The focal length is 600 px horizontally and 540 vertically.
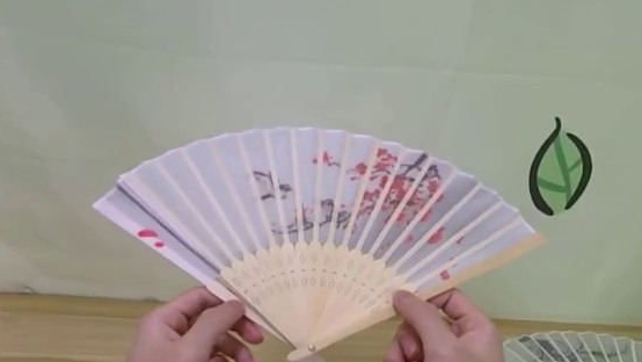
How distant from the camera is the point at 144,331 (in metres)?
0.38

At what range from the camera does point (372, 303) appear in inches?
15.93

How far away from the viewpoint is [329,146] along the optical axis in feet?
1.54

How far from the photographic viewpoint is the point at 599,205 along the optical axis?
2.078 feet

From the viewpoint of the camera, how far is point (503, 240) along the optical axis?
0.44m

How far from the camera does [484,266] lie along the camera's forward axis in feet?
1.39

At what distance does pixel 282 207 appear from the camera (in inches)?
17.35

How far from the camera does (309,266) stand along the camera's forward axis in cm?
42.0

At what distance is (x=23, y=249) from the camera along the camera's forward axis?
2.212ft
